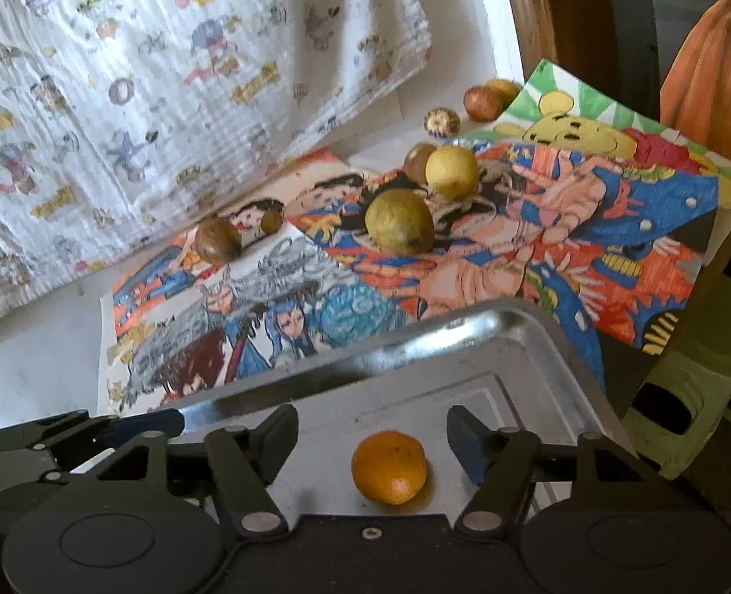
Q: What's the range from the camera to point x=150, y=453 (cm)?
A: 7.3
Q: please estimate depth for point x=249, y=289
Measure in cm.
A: 34.9
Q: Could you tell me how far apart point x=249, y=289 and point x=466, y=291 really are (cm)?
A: 20.0
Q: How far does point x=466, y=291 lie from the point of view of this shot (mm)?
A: 270
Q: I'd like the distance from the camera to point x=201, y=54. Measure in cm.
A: 35.6
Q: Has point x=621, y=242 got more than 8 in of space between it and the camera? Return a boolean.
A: true
